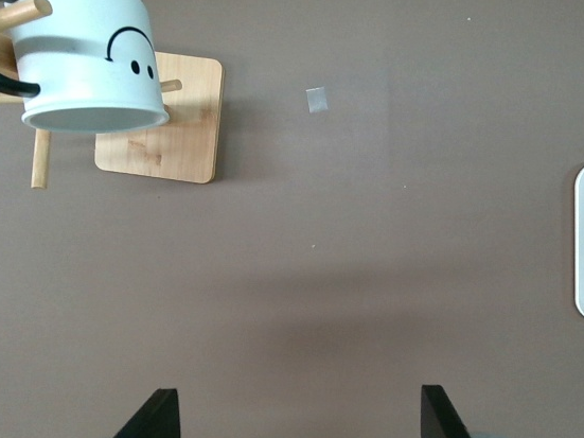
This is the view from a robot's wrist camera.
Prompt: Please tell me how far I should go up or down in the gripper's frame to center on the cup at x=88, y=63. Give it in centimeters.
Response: up: 16.8 centimeters

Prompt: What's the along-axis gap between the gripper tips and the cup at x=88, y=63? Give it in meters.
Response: 0.114 meters

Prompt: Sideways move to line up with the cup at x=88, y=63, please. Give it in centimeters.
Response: left: 14.6 centimeters

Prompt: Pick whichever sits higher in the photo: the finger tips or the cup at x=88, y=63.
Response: the cup at x=88, y=63

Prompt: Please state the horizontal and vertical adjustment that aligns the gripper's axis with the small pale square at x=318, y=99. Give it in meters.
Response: left: 0.004 meters and up: 0.215 meters

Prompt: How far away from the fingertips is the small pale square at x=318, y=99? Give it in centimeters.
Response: 44.9 centimeters

